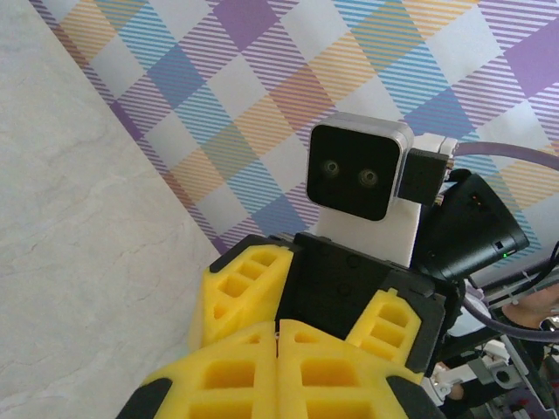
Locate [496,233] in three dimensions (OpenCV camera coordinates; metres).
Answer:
(0.130, 0.013, 0.199)

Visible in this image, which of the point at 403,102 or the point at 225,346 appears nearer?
the point at 225,346

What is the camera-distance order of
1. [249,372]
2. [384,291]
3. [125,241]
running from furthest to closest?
[125,241] > [384,291] > [249,372]

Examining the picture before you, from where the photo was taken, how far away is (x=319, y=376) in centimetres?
7.1

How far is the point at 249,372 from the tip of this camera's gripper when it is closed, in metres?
0.02

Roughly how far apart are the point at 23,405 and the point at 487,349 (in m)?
0.54

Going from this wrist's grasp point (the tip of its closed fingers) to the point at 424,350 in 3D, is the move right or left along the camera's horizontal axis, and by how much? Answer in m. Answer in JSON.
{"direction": "right", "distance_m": 0.049}

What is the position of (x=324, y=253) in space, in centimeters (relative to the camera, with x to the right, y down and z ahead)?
(2.5, 2.2, 17.2)

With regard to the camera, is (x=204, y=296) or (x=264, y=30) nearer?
(x=204, y=296)

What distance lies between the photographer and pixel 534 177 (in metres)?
0.60

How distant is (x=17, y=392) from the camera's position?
0.30m

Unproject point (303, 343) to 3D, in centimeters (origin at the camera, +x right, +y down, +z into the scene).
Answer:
(0.7, 3.0, 7.7)

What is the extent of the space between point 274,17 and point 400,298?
23.49 inches

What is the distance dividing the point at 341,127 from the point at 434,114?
0.53 metres

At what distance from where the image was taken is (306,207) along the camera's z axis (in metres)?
0.70

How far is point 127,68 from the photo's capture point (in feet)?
2.21

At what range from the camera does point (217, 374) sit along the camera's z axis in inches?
2.79

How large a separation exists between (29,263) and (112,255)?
0.355ft

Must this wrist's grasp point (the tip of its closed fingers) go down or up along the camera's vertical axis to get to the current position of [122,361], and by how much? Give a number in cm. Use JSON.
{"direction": "down", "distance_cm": 14.0}

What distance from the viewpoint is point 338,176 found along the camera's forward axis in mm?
162

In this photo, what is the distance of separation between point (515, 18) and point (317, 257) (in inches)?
23.79

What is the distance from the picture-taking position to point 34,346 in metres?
0.33

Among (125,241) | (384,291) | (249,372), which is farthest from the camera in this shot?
(125,241)

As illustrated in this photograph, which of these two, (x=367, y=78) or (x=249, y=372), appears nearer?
(x=249, y=372)

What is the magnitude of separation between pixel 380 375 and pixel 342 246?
0.11m

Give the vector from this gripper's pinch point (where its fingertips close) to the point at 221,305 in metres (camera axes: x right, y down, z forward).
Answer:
(-0.020, -0.001, 0.031)

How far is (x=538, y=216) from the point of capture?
0.62 metres
